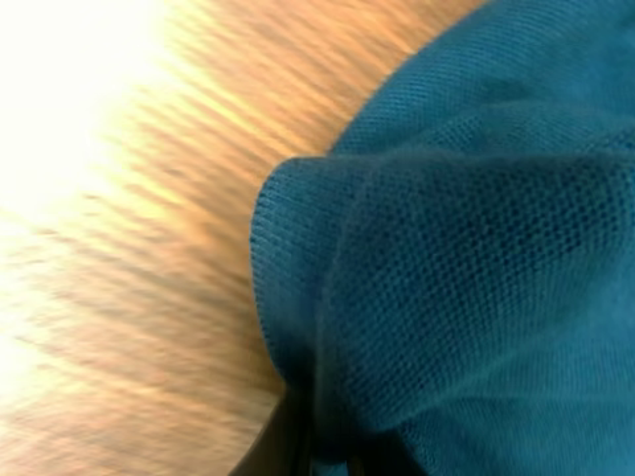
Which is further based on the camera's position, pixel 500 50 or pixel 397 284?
pixel 500 50

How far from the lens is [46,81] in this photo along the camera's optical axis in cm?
8.1

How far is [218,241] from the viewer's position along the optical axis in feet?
0.304

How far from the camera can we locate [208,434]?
9.9 centimetres

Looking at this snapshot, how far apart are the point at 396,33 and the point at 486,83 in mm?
24

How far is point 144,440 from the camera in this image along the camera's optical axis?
0.315 feet

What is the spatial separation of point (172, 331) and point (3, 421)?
0.037 metres

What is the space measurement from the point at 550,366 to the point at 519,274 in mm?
43

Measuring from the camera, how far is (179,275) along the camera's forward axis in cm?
9.2

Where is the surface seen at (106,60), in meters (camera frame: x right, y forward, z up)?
(-0.040, 0.082, 0.034)

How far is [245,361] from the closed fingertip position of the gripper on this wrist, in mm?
20

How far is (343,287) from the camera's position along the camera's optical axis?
0.235ft

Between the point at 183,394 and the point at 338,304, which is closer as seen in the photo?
the point at 338,304

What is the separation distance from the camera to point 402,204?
7.2 cm

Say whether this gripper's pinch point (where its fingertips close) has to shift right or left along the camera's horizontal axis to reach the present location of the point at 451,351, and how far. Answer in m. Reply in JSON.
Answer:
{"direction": "right", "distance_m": 0.020}

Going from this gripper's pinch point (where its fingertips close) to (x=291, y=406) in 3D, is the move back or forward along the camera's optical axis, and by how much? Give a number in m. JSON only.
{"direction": "back", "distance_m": 0.021}

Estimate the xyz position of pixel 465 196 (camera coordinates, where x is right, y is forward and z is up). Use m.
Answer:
(0.025, 0.071, 0.007)

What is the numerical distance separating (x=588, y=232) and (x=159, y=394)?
91mm

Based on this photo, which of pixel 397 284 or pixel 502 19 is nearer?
pixel 397 284

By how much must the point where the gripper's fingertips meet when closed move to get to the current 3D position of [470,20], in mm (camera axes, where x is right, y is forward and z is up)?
(32, 2, 84)

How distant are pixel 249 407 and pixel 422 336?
0.164 ft

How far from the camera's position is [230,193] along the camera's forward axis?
0.301 ft

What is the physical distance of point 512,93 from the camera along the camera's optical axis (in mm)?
98

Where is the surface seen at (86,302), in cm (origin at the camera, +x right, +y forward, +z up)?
(-4.7, 8.9, -1.3)
